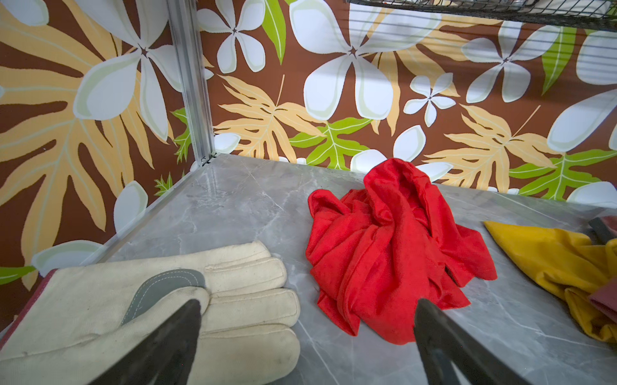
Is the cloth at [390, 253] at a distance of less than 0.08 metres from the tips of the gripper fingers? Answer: No.
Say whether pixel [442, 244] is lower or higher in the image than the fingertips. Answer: Higher.
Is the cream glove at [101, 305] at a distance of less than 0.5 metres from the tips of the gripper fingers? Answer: Yes.
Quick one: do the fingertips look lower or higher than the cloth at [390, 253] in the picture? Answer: Lower.
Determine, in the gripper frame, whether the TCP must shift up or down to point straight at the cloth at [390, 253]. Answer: Down.
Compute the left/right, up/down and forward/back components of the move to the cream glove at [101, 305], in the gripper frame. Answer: 0.193 metres left; 0.095 metres down; 0.078 metres forward.
